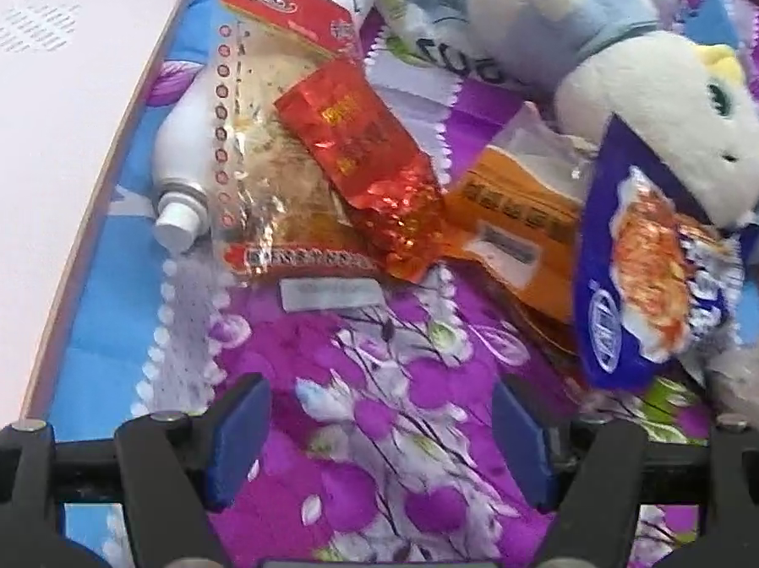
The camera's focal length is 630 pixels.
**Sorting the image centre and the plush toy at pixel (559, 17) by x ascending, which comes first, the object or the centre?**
The centre.

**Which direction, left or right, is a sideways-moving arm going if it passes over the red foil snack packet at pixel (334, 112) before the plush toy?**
Right.

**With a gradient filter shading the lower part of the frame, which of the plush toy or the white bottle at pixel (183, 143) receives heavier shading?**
The white bottle.

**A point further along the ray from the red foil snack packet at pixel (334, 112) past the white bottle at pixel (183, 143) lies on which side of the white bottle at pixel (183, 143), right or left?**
Left.

